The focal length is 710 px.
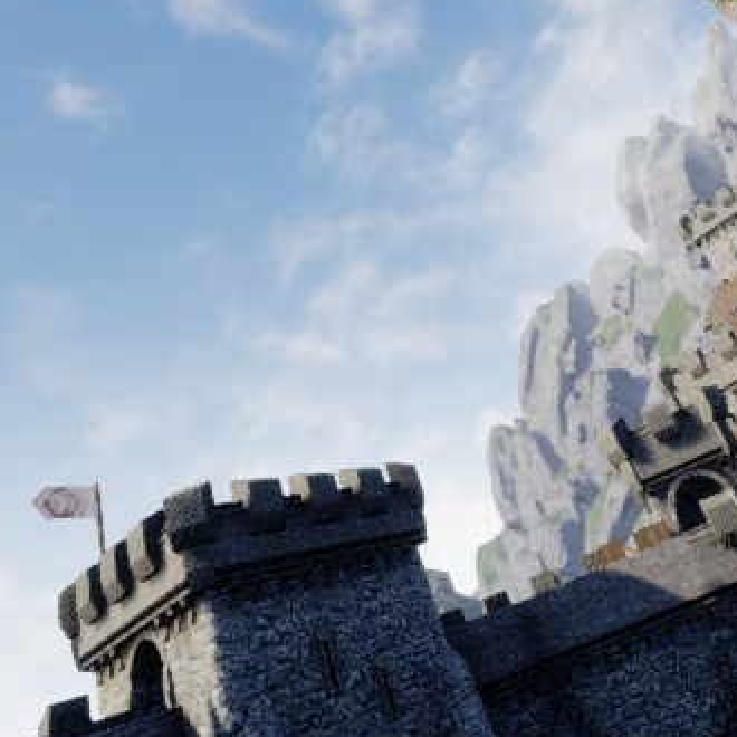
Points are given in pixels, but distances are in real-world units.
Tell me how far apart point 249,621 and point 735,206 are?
59256mm

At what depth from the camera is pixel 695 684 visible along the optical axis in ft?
105

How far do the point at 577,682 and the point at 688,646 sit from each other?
5.24 m

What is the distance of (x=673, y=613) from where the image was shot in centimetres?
3261

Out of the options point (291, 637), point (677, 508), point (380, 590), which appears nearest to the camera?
point (291, 637)

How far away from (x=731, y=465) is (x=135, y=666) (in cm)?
2921

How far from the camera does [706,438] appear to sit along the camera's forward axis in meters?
37.3

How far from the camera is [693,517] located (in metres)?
40.8

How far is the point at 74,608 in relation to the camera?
33020mm

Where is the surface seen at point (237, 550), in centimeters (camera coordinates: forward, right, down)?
(2681, -433, 605)

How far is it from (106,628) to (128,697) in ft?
8.84

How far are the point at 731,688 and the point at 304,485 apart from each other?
20.3 m

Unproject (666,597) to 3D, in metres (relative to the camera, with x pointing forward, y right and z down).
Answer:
(32.75, 13.58, 10.06)

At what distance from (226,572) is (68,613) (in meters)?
10.5

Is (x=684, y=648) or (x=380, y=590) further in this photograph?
(x=684, y=648)

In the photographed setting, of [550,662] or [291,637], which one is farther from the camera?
[550,662]

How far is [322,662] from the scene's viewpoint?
27191mm

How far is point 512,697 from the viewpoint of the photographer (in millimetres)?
33459

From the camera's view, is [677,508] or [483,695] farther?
[677,508]

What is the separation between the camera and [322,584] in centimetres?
2873

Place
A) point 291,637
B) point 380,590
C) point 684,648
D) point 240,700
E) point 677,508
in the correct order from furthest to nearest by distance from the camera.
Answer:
1. point 677,508
2. point 684,648
3. point 380,590
4. point 291,637
5. point 240,700

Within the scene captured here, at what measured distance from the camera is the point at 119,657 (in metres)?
30.5

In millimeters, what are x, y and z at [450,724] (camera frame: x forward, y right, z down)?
(28850, 3286, 12985)
